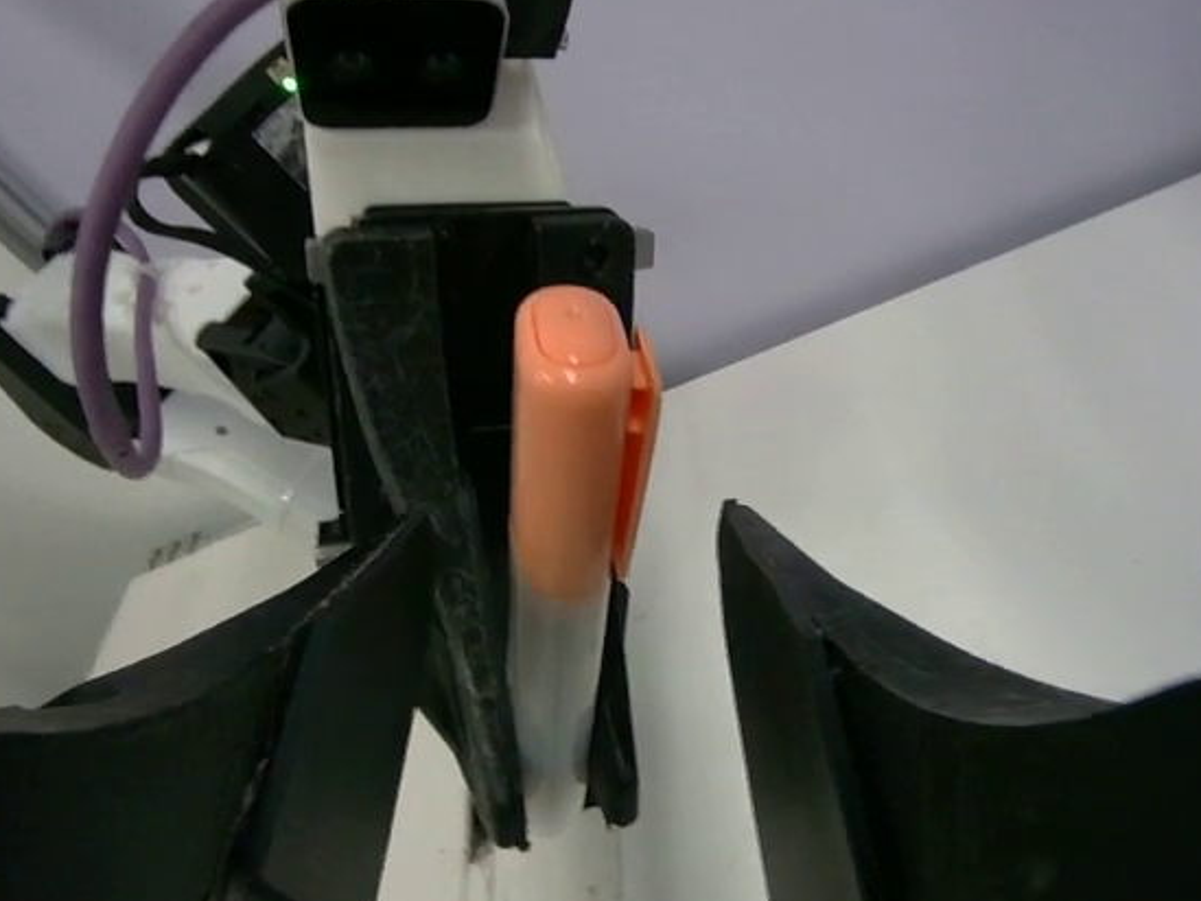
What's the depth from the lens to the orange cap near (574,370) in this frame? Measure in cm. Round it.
10 cm

